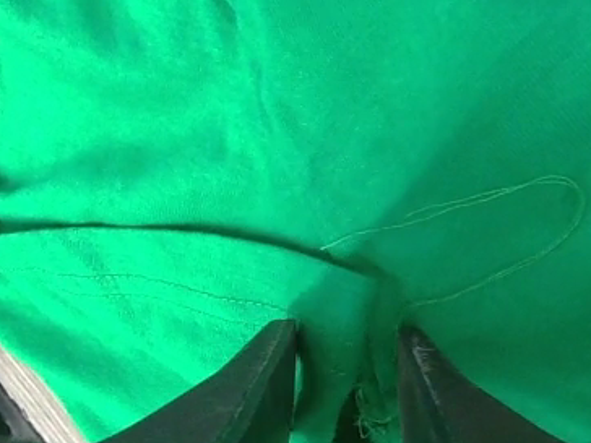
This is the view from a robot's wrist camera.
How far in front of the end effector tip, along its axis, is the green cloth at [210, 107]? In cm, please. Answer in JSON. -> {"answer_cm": 4.1}
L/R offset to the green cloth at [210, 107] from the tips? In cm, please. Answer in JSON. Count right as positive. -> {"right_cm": -3.1}
